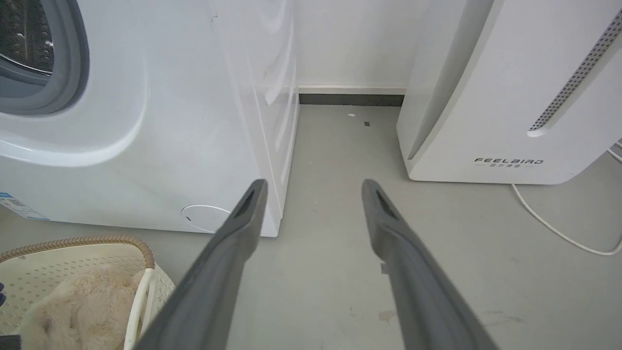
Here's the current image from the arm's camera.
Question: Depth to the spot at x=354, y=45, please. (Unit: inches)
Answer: ~26.8 in.

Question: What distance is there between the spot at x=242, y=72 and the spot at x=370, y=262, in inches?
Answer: ~16.2 in.

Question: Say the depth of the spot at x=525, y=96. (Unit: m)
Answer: ~0.378 m.

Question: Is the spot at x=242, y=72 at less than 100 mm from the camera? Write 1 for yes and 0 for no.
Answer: 0

